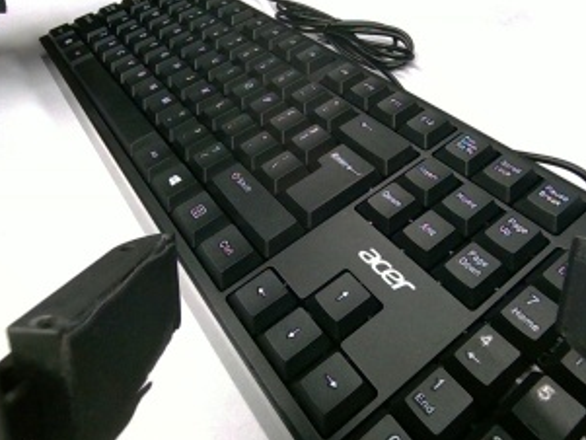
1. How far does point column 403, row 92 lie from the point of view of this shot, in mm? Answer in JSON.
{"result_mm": 197}
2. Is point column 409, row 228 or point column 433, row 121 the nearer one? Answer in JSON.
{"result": "point column 409, row 228"}
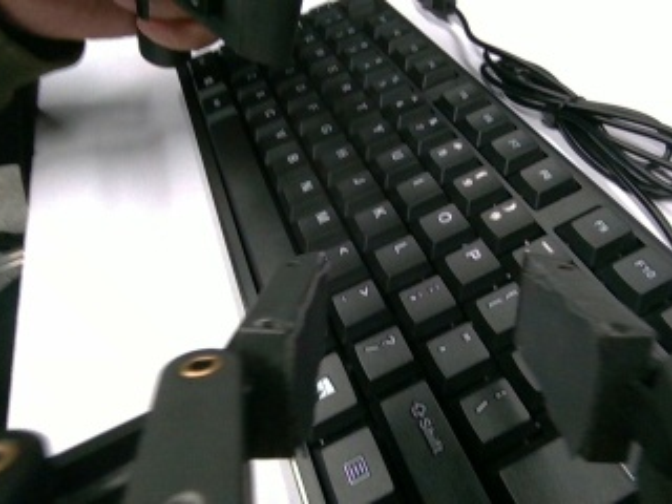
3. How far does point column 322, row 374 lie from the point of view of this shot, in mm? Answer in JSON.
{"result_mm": 134}
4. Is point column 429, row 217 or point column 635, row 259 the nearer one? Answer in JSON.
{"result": "point column 635, row 259"}
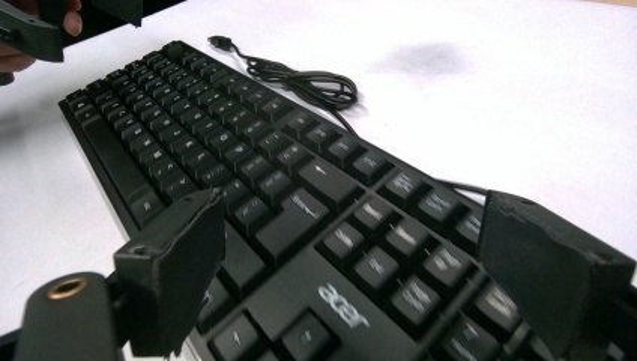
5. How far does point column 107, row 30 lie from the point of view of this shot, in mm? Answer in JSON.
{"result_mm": 475}
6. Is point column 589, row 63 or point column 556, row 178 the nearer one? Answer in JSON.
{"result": "point column 556, row 178"}
